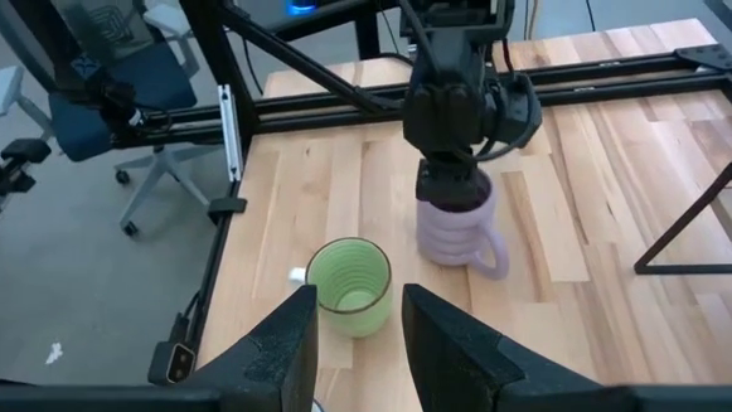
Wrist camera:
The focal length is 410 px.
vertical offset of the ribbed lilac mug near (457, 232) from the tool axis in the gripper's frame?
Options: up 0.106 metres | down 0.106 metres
down 0.106 metres
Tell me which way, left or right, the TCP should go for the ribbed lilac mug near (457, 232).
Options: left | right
right
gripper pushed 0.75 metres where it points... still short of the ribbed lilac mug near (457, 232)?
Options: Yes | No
No
